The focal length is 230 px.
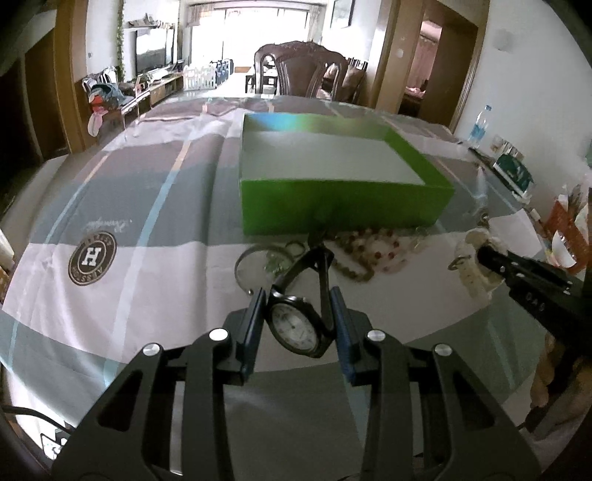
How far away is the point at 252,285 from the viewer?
0.21 metres

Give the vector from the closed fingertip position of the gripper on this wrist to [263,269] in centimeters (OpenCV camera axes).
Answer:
(-3.2, 0.0, 9.4)

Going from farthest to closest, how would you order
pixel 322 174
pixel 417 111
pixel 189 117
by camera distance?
pixel 417 111 > pixel 189 117 > pixel 322 174

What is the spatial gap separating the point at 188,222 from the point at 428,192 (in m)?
0.30

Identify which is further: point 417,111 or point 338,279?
point 417,111

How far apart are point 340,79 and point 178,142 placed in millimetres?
914

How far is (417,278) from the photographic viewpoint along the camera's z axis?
23.9 centimetres

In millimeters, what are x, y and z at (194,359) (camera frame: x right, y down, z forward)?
(-34, 42, 62)

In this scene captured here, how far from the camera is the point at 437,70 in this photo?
2.21 metres

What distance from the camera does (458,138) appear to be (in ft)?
2.40

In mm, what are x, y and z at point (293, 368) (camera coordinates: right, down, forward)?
(-2, 109, 161)

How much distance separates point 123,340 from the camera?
0.15 metres

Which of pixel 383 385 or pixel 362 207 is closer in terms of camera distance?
pixel 383 385

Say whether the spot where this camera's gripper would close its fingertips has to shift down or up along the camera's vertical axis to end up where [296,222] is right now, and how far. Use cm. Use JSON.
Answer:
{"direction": "up", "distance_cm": 4.7}

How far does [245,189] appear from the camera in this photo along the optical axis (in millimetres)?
203

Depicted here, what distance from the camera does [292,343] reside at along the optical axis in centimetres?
10.4

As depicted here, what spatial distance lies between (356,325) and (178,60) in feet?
19.86

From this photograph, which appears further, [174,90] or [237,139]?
[174,90]

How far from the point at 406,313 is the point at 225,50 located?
6168mm

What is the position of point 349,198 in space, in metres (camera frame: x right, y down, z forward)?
(0.056, -0.037, 0.234)

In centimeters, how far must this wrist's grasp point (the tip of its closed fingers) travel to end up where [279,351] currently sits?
7.5

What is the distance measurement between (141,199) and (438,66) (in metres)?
3.85

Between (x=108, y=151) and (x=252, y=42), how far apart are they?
5693 mm

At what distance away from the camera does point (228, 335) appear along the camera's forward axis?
0.248ft

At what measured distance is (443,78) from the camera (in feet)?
7.06

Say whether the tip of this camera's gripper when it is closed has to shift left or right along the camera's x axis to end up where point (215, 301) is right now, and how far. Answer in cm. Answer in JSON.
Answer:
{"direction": "left", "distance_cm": 7.4}

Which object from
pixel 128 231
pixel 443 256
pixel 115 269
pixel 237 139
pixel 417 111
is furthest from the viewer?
pixel 417 111
